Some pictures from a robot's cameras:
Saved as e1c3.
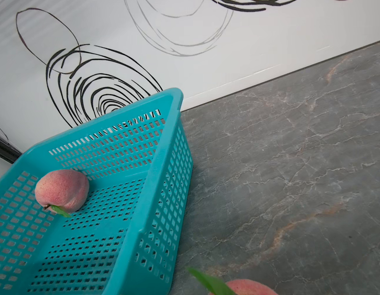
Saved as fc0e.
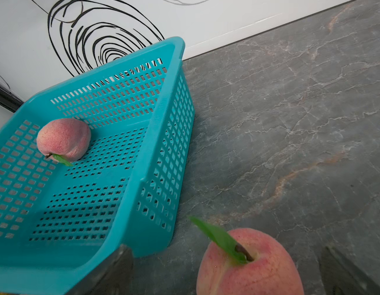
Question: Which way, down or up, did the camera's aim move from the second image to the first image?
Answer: up

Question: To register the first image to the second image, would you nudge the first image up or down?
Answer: up

